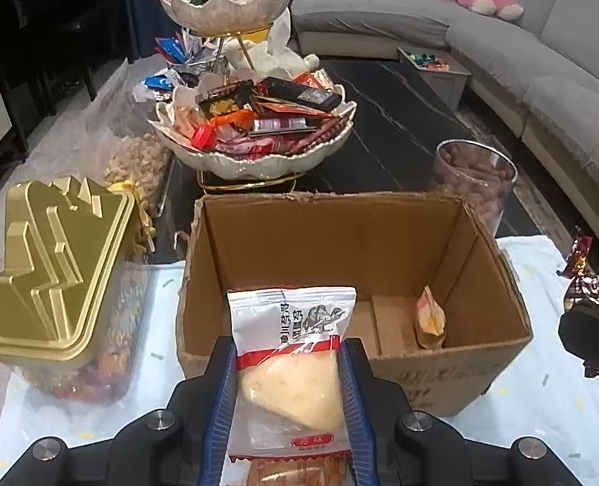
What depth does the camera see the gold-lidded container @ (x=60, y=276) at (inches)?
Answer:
roughly 11.1 inches
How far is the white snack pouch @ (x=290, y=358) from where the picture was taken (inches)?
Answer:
roughly 4.6 inches
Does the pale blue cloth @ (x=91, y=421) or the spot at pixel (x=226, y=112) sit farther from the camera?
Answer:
the spot at pixel (x=226, y=112)
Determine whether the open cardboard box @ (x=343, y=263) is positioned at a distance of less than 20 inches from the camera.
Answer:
yes
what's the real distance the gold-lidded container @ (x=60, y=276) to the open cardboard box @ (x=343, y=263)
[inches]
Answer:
roughly 10.3 inches
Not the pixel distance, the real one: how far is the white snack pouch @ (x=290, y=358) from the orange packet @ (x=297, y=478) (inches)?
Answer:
roughly 7.9 inches
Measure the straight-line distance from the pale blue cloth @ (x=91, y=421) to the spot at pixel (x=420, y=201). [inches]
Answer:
roughly 14.7 inches
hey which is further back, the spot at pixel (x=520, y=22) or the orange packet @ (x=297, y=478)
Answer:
the spot at pixel (x=520, y=22)
